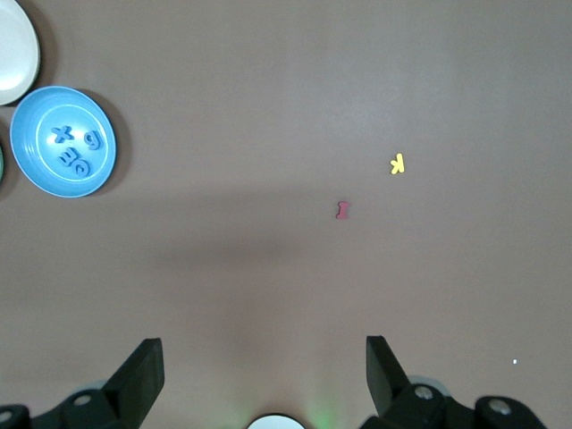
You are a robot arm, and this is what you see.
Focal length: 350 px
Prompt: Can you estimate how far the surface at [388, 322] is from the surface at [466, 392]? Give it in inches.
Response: Around 8.9 in.

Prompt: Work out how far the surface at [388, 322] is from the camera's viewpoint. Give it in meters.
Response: The camera is 0.674 m from the surface at [388, 322].

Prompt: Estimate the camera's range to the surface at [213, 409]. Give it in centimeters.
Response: Looks like 74.6 cm.

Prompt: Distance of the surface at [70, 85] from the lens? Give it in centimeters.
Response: I'd estimate 62.2 cm.

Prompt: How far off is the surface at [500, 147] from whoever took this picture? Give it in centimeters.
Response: Close to 59.1 cm.

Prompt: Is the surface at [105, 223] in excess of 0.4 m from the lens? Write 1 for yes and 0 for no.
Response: 1

